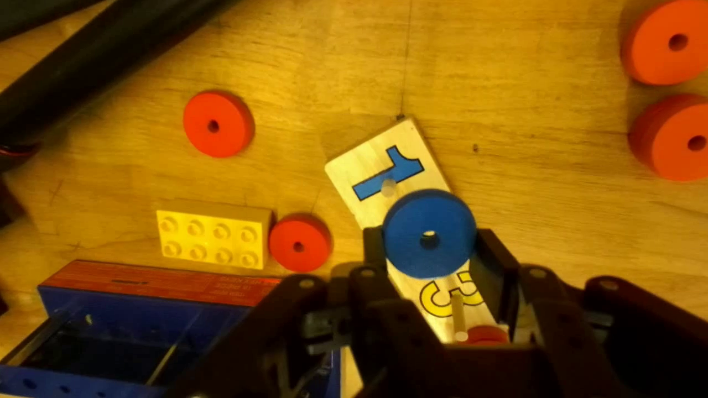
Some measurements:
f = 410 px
> Which is nearer in depth, the yellow block @ (217,236) or the blue circle @ (426,255)? Answer in a sentence.
Checking the yellow block @ (217,236) against the blue circle @ (426,255), the one with less depth is the blue circle.
> Find the true width of the orange disc @ (217,120). Tell me briefly.
Width-wise, the orange disc @ (217,120) comes in at 3.8 cm.
> Quick check: width of the yellow block @ (217,236)? Answer in a sentence.
The width across the yellow block @ (217,236) works out to 3.5 cm.
> Could you tell me how far apart the blue circle @ (426,255) and the yellow block @ (217,236) really are? Answer in a sentence.
Taking depth into account, the blue circle @ (426,255) and the yellow block @ (217,236) are 12.6 cm apart.
> If you measured the yellow block @ (217,236) with a tape, what would you get along its longest side? Tell me briefly.
Lengthwise, the yellow block @ (217,236) comes in at around 6.4 cm.
